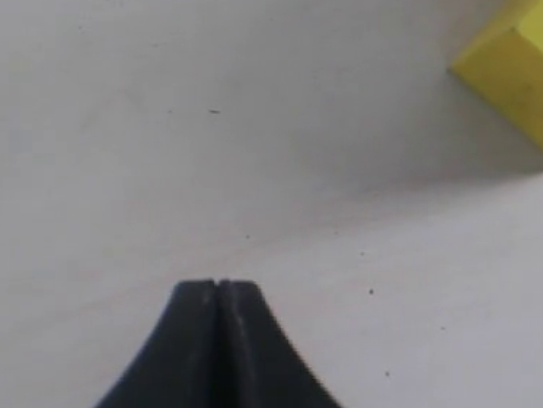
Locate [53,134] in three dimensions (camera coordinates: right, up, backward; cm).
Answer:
(-8.6, 2.7, -27.5)

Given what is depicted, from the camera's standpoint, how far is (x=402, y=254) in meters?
0.29

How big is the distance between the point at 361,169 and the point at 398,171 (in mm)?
14

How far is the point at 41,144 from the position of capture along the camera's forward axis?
0.27 metres

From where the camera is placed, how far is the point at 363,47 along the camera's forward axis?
29.1 centimetres

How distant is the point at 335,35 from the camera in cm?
29.0

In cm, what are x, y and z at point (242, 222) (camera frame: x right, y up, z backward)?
(-1.1, -0.7, -28.1)

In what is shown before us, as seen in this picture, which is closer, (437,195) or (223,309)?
(223,309)

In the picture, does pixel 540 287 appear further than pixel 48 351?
Yes

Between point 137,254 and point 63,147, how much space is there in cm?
5.1

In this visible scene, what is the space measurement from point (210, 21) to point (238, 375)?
0.22 metres

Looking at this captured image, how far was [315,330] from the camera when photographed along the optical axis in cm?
28.3

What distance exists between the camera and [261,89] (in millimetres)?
285

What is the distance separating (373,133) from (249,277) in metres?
0.08

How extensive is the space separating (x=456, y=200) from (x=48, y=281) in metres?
0.16

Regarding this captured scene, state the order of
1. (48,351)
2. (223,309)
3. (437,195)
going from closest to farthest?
(223,309)
(48,351)
(437,195)

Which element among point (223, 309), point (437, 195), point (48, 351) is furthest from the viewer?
point (437, 195)

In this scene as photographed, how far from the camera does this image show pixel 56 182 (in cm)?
27.4

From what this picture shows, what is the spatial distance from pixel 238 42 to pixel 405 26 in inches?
2.71

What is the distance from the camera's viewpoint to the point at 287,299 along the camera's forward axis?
0.28m

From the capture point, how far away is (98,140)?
0.908ft

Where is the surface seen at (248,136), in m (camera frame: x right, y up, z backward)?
(-0.009, 0.027, -0.284)

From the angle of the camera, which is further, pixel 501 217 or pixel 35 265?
pixel 501 217
